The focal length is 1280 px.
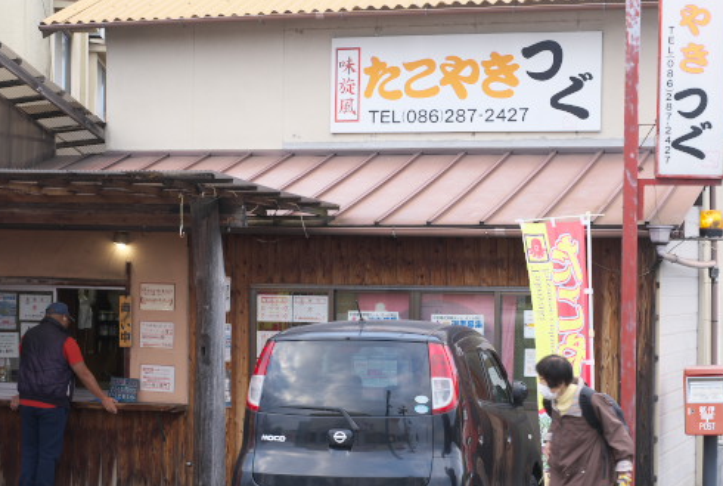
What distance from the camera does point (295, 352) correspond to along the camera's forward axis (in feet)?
29.4

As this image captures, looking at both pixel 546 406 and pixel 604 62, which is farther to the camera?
pixel 604 62

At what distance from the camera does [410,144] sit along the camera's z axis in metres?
14.3

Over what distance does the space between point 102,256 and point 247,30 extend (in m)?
3.46

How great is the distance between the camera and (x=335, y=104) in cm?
1454

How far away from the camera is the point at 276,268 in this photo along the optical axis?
12877 millimetres

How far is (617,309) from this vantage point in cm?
1160

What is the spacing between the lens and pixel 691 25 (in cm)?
1120

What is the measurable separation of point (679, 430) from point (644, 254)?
2369 millimetres

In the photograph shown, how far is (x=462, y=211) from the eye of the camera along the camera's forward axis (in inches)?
478

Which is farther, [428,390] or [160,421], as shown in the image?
[160,421]

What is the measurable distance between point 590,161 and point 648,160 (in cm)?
61

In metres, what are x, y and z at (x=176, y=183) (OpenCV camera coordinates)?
(-1.37, -0.44, 9.49)

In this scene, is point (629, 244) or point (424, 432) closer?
point (424, 432)

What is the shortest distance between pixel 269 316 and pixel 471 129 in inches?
124

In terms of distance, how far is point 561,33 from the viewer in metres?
14.0

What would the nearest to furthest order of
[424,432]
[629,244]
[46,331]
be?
[424,432] → [629,244] → [46,331]

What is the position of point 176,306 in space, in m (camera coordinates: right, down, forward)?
(-1.87, 0.64, 12.93)

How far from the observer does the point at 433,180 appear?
43.2 feet

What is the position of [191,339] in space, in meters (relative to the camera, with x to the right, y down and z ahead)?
(-1.70, 0.96, 12.77)

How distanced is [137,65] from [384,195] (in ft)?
13.7

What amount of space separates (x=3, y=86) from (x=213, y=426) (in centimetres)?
587

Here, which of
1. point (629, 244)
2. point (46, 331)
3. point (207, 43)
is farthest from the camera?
point (207, 43)
